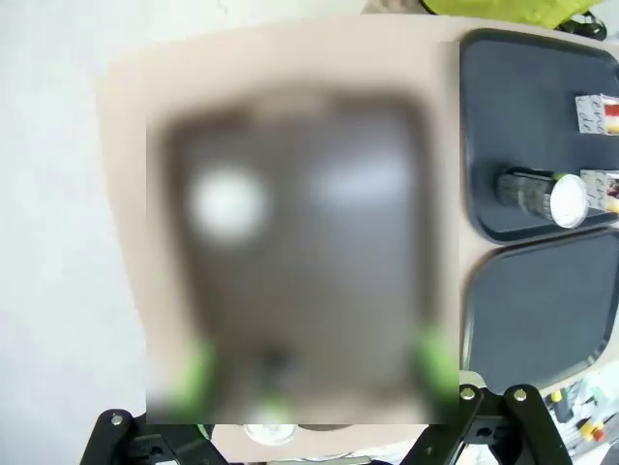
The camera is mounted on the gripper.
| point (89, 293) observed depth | 126.9 centimeters |
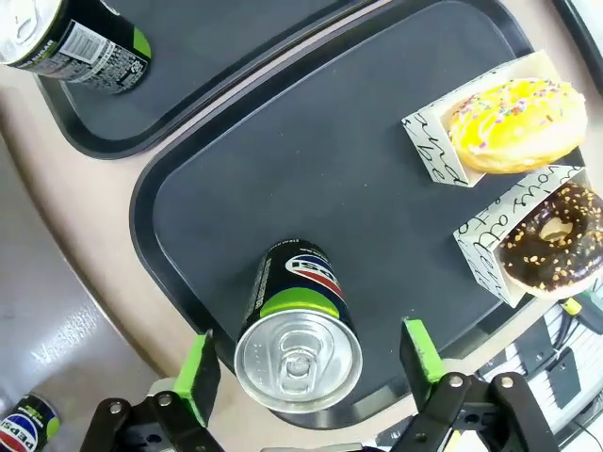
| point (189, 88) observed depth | 21.2 centimeters |
